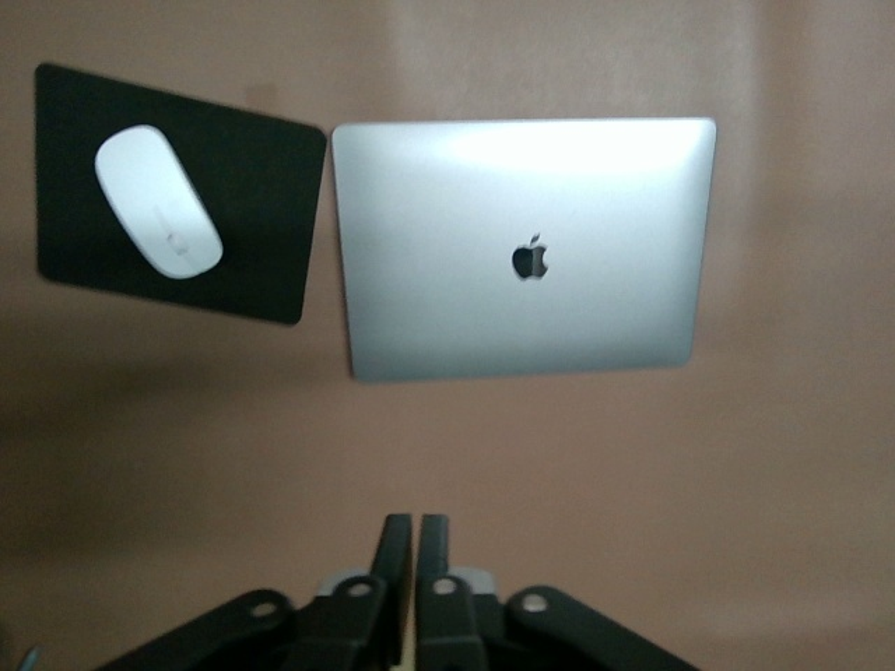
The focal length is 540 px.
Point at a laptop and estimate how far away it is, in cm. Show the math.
Position in the image: (513, 248)
Endpoints: (341, 253), (702, 245)
Size in pixels = √((702 − 341)² + (253 − 245)²) = 361 px
True size ≈ 30.2 cm
Distance = focal length × true size / size in pixels = 540 × 30.2 / 361 = 45.2 cm
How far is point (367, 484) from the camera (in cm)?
51.0
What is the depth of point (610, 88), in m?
0.416
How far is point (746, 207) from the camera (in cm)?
45.5
